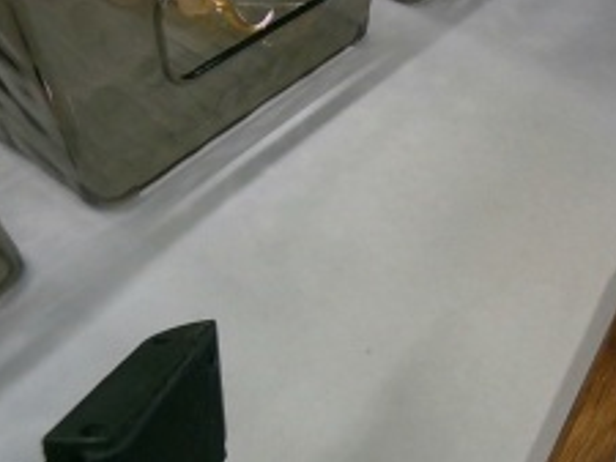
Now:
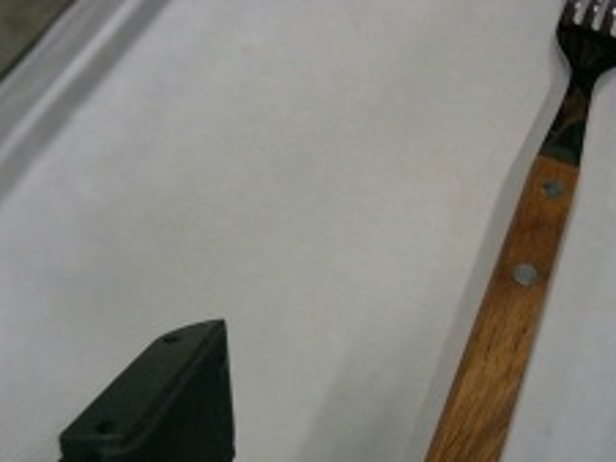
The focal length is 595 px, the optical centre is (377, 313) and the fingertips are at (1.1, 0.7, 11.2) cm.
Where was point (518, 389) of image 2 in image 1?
out of view
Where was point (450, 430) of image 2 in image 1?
[563, 461]
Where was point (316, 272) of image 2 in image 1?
[448, 319]
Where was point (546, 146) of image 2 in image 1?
out of view
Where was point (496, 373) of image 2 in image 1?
[605, 421]
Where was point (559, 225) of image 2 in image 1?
out of view
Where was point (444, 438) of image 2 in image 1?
out of view
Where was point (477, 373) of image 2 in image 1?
[588, 419]
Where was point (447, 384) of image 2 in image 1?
[559, 426]
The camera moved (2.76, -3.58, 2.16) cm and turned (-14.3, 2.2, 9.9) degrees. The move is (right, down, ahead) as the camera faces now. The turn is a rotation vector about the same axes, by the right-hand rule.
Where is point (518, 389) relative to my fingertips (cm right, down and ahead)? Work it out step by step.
Same point in image 1: out of view, so can't triangulate
Depth by eye ~ 14.3 cm
Right of the camera = (x - centre x) * depth / focal length = (518 - 377) * 14.3 / 595 = 3.4 cm
Down from the camera = (y - centre y) * depth / focal length = (389 - 313) * 14.3 / 595 = 1.8 cm
Offset = (right, down, depth) - fingertips = (3.4, 1.8, 14.3) - (1.1, 0.7, 11.2) = (2.3, 1.1, 3.1) cm
Between the fingers? no
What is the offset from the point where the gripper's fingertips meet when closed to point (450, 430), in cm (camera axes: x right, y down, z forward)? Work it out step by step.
Same point in image 1: (563, 461)
Lens distortion: small
Corrected for the turn = (563, 461) rotated by (14.3, -2.2, -9.9) degrees = (543, 279)
Shift in y = 279 - 430 = -151 px
Pixels from centre = 279 - 313 = -34 px
Depth = (focal length * move down - pixels from centre * move ahead) / shift = (595 * (-3.58) - (-34) * 2.16) / (-151) = (-2130.1 - (-73.44)) / (-151) = -2056.66 / (-151) = 13.6 cm
Right of the camera = (x - centre x) * depth / focal length = (450 - 377) * 13.6 / 595 = 1.7 cm
Down from the camera = (y - centre y) * depth / focal length = (430 - 313) * 13.6 / 595 = 2.7 cm
Offset = (right, down, depth) - fingertips = (1.7, 2.7, 13.6) - (1.1, 0.7, 11.2) = (0.6, 2.0, 2.4) cm
Between the fingers? no
